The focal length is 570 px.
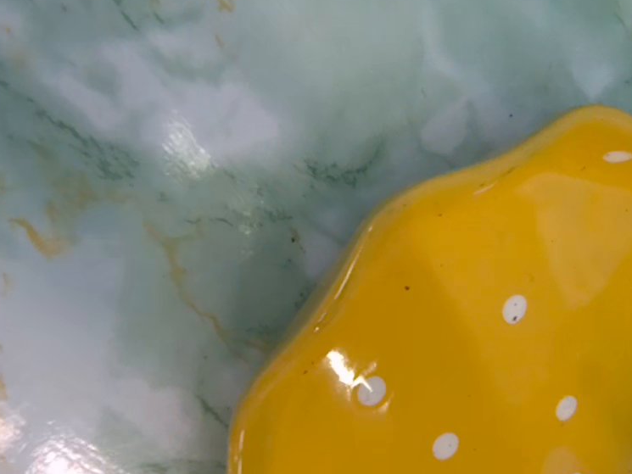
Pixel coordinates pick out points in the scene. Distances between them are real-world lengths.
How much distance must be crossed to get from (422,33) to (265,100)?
0.130ft

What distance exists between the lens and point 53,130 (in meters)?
0.118

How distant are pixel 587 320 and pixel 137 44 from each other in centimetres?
13.7

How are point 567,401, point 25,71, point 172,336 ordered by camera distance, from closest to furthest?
point 25,71 → point 172,336 → point 567,401

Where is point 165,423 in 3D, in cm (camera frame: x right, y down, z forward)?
(-3.4, 4.2, 14.0)

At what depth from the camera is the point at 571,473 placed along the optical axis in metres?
0.178

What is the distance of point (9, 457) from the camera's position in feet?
0.431

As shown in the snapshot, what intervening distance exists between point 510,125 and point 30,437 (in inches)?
5.22

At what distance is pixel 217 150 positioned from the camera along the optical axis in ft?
0.416

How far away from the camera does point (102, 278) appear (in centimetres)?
12.7

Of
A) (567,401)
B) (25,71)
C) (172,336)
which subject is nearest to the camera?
(25,71)

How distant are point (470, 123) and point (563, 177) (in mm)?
28

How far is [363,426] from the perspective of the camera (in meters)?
0.147

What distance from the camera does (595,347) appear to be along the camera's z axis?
0.165 m

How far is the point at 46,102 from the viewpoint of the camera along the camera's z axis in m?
0.116

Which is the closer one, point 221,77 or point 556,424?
point 221,77

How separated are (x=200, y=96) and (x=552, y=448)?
14.3 centimetres

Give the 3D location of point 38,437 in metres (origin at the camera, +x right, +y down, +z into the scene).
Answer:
(-0.059, 0.041, 0.132)

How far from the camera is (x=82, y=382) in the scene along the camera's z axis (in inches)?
5.18

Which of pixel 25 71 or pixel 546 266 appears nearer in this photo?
pixel 25 71

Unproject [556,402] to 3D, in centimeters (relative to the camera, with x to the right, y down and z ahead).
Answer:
(7.6, 4.8, 16.7)

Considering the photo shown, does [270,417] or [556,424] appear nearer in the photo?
[270,417]
